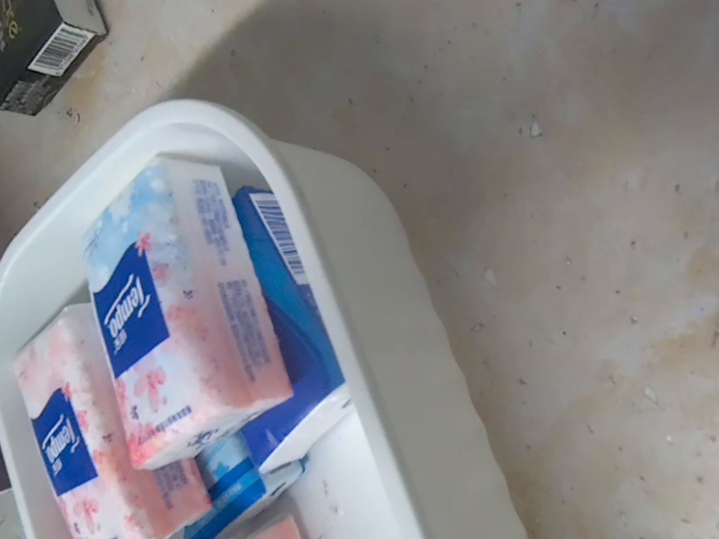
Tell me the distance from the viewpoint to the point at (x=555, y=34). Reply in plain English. Relative to the camera, the point at (x=555, y=34) sits at a depth of 182 millimeters.
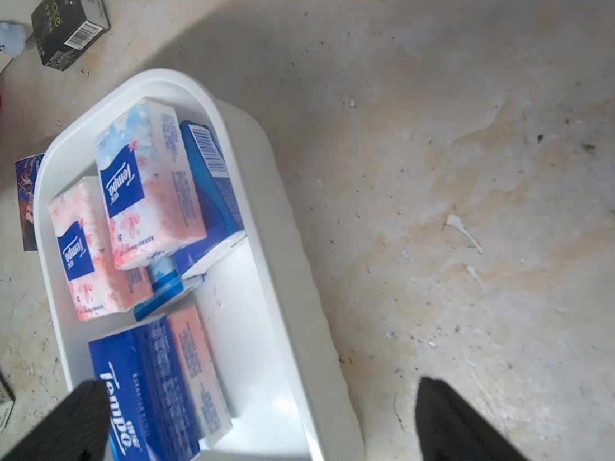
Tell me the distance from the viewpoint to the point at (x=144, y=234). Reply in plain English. Relative to the camera, the point at (x=144, y=234) sits at a depth of 180 millimeters.
